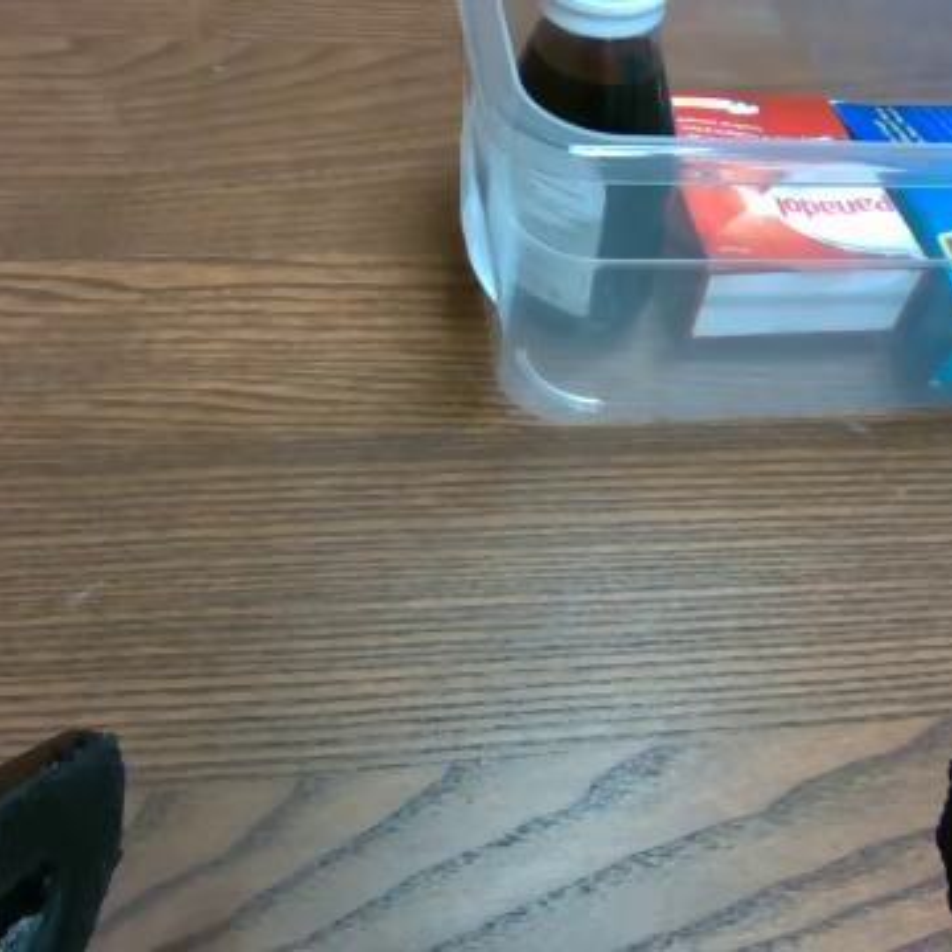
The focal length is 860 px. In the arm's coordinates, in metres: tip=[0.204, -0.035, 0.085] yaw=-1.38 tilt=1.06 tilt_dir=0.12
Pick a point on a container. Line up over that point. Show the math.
Container: pixel (852, 51)
Going straight down, the gripper lands at: (466, 907)
Offset right in the picture ≈ 0.116 m
Offset up in the picture ≈ 0.259 m
Picture right, in the arm's axes = (cos(yaw), sin(yaw)) = (cos(-1.38), sin(-1.38)) = (0.190, -0.982)
Picture up, in the arm's axes = (-sin(yaw), cos(yaw)) = (0.982, 0.190)
Move = offset right * picture right + offset up * picture up = 0.116 * (0.190, -0.982) + 0.259 * (0.982, 0.190) = (0.276, -0.065) m
New position = tip + move = (0.204, -0.035) + (0.276, -0.065) = (0.480, -0.100) m
Distance to move = sqrt(0.276^2 + (-0.065)^2) = 0.284 m
Lined up before moving (within 0.02 m)? 0.284 >= 0.02, so no
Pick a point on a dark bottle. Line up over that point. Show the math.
Dark bottle: pixel (593, 78)
Going straight down, the gripper lands at: (466, 907)
Offset right in the picture ≈ 0.017 m
Offset up in the picture ≈ 0.167 m
Picture right, in the arm's axes = (cos(yaw), sin(yaw)) = (cos(-1.38), sin(-1.38)) = (0.190, -0.982)
Picture up, in the arm's axes = (-sin(yaw), cos(yaw)) = (0.982, 0.190)
Move = offset right * picture right + offset up * picture up = 0.017 * (0.190, -0.982) + 0.167 * (0.982, 0.190) = (0.167, 0.015) m
New position = tip + move = (0.204, -0.035) + (0.167, 0.015) = (0.371, -0.020) m
Distance to move = sqrt(0.167^2 + 0.015^2) = 0.168 m
Lined up before moving (within 0.02 m)? 0.168 >= 0.02, so no
